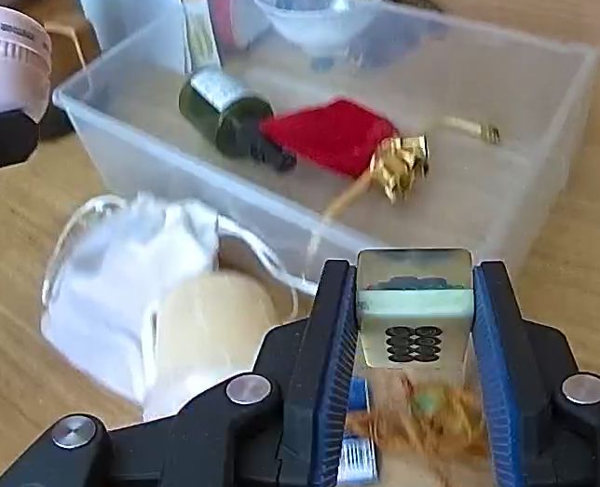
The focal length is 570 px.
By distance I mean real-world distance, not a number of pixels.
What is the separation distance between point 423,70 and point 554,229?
125mm

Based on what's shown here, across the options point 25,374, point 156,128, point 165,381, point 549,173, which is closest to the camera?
point 165,381

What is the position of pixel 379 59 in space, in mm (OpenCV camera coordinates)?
(49, -116, 348)

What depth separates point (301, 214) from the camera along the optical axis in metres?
0.22

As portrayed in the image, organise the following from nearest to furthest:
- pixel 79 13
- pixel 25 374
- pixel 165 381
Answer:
pixel 165 381 → pixel 25 374 → pixel 79 13

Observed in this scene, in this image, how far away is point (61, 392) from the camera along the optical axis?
0.878 feet

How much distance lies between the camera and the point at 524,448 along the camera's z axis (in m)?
0.07

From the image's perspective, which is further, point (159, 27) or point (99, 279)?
point (159, 27)

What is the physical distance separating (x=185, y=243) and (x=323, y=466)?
0.602 ft

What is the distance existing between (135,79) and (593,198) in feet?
0.94

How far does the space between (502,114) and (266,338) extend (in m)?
0.26

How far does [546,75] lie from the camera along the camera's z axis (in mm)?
275

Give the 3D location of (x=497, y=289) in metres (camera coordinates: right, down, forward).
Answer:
(0.037, 0.009, 0.105)

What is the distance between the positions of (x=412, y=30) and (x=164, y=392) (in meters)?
0.24

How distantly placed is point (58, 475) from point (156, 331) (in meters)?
0.17

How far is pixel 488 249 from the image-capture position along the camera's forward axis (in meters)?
0.19

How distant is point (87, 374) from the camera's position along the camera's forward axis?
273mm

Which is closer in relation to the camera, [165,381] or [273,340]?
[273,340]

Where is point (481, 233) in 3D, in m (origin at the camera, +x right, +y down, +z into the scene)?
(0.093, -0.004, 0.289)

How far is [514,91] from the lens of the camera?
0.30 metres

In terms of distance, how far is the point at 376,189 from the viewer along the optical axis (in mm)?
320

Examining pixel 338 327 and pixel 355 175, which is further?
pixel 355 175

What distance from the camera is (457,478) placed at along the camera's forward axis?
21.4 cm
